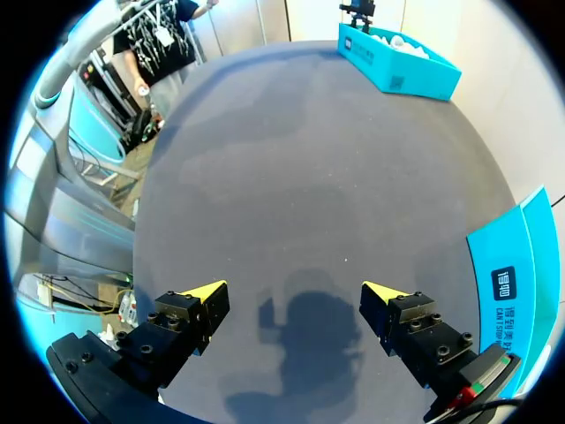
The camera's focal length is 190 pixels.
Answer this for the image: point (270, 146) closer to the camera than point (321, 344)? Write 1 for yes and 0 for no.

0

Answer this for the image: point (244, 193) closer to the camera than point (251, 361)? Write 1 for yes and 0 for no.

0

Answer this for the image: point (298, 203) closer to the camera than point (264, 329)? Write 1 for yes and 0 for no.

0

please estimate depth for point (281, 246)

The distance between the lens and point (281, 246) is 26 cm.

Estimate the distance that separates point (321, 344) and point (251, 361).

Taking depth into account, point (321, 344) and point (251, 361) are 11 cm apart.

